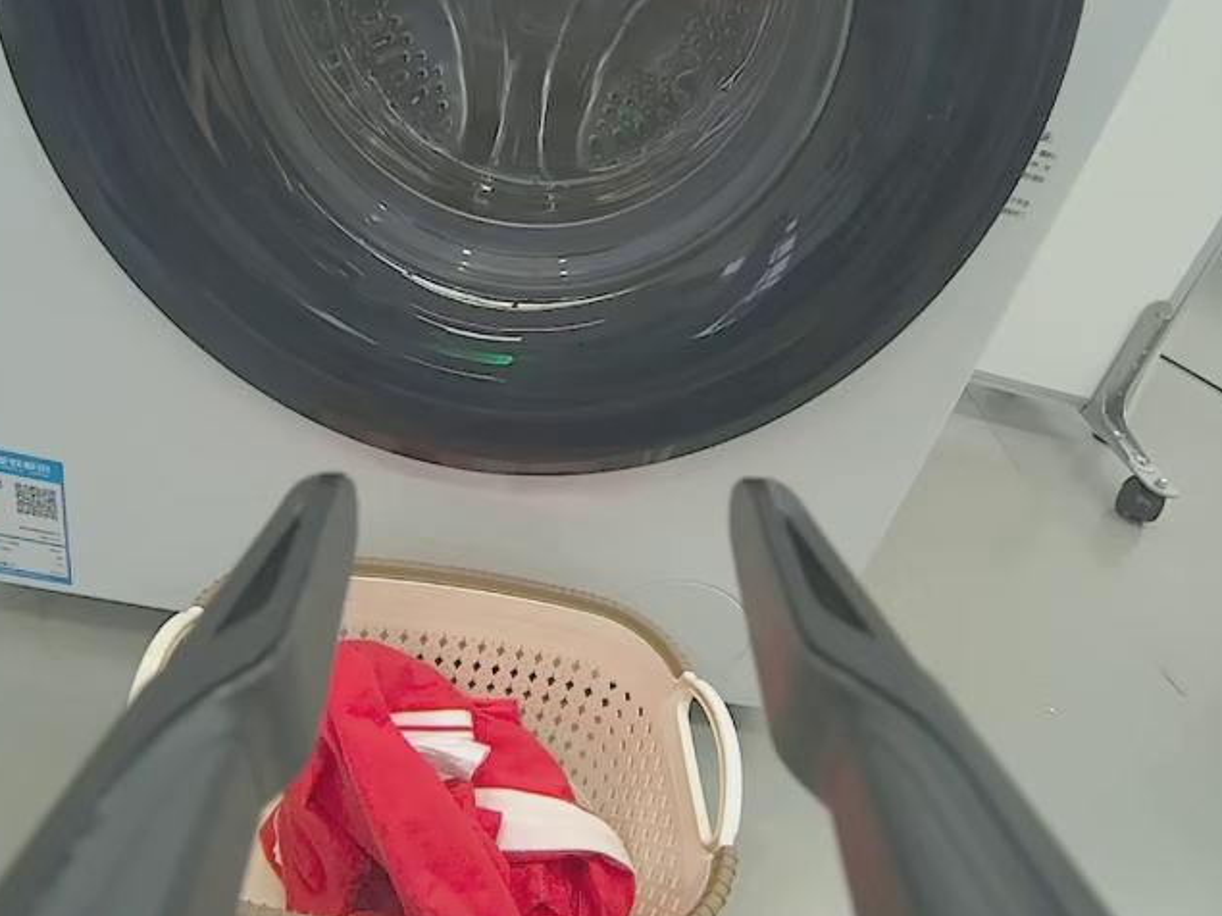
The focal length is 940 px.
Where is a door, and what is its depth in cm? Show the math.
Position in the image: (135, 158)
Edge pixels: (12, 75), (1061, 75)
Size in the image = 1061 − 12 = 1049 px
Physical size ≈ 47.7 cm
Distance from the camera = focal length × physical size ÷ size in the image = 940 × 47.7 ÷ 1049 = 42.7 cm
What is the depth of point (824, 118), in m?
0.45
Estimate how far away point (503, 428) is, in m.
0.51
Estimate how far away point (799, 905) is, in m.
0.61
